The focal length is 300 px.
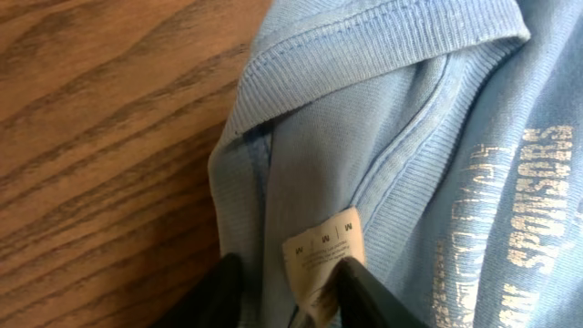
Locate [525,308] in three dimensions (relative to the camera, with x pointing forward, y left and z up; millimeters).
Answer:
(89, -71, -44)

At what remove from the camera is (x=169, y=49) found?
3.69 inches

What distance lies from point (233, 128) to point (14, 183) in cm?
7.8

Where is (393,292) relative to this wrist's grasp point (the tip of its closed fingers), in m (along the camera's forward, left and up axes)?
(0.000, -0.034, -0.008)

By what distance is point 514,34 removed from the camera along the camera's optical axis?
0.266 ft

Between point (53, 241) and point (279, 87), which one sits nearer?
point (279, 87)

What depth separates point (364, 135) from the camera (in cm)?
8.3

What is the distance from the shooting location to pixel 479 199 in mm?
86

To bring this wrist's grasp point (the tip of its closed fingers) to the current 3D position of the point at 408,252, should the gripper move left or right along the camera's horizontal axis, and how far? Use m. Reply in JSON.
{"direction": "right", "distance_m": 0.038}

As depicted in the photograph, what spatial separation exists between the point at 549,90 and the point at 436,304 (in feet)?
0.243

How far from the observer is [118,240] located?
0.096 m

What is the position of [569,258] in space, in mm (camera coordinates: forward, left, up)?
(99, -94, -32)

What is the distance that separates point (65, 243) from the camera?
0.096 metres

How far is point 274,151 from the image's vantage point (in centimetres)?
8.7

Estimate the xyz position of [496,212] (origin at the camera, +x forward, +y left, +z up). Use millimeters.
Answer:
(91, -63, -15)

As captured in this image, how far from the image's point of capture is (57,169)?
9.4 centimetres

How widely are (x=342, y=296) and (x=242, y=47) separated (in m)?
0.084

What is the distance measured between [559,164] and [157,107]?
12.6 centimetres

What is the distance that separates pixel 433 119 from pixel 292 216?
0.166 feet

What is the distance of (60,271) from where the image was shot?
0.096 metres

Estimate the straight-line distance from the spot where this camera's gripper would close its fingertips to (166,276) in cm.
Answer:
4.1

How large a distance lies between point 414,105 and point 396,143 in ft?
0.041
